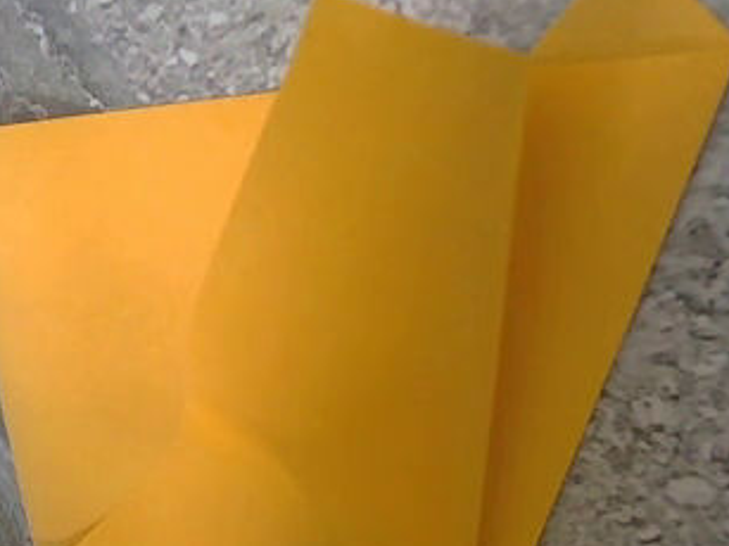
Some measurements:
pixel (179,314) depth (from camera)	0.092 metres
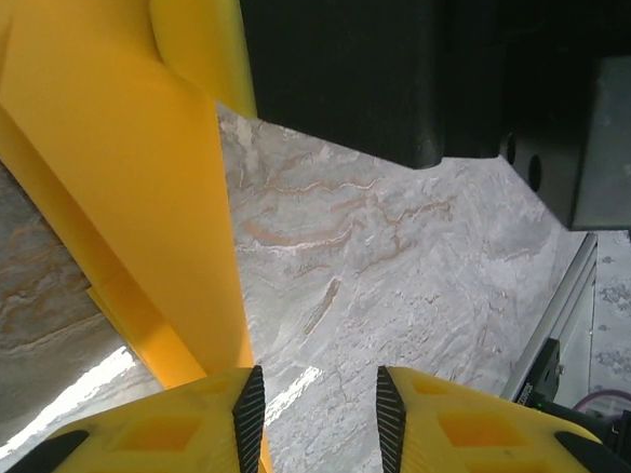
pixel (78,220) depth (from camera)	0.092 metres
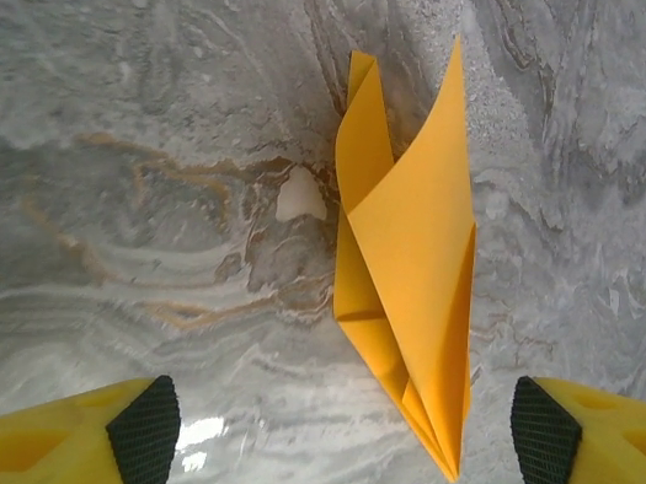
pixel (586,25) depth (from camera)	0.311 metres
